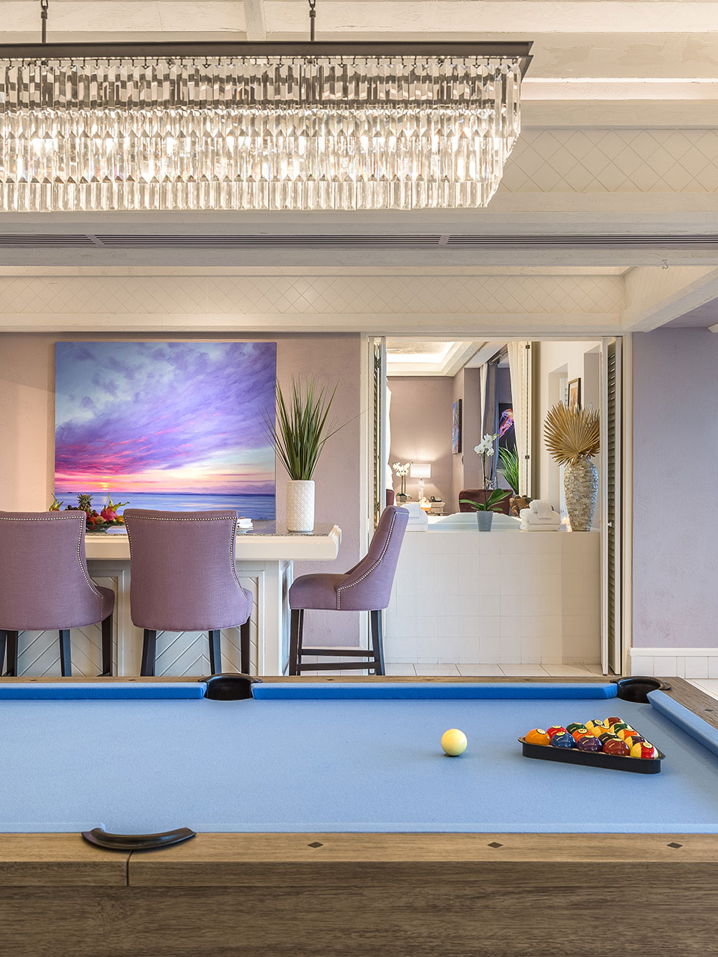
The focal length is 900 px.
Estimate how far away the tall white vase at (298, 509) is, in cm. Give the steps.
Opposite edges: (300, 479), (299, 532)
Real span ≈ 27.3 cm
Apparent span = √((300 − 299)² + (532 − 479)²) = 53 px
Depth = focal length × real span / apparent span = 900 × 27.3 / 53 = 463.6 cm
